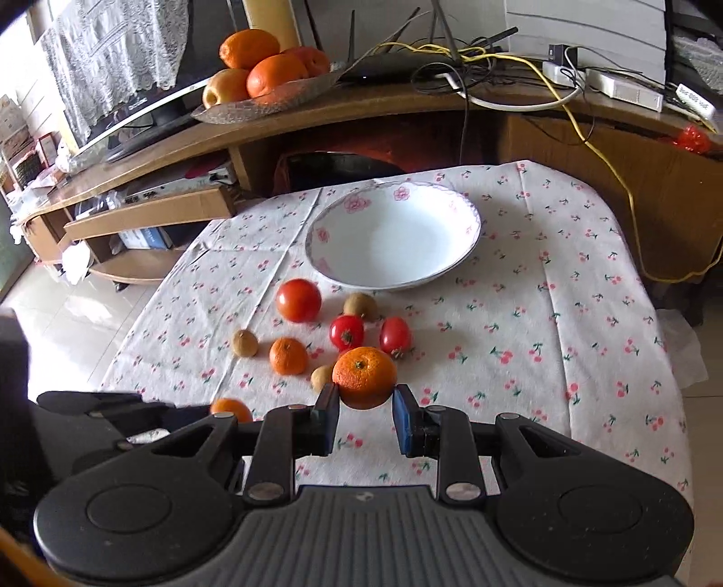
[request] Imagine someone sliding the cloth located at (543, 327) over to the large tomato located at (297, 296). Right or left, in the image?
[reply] Left
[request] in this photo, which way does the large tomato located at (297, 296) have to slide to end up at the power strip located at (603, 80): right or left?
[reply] Right
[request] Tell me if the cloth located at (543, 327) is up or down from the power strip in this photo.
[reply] Down
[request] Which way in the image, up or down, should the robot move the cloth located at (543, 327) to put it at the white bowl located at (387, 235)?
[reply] Up
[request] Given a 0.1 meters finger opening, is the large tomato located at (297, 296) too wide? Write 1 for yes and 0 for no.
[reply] 0
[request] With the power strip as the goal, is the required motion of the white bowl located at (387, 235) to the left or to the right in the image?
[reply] Right
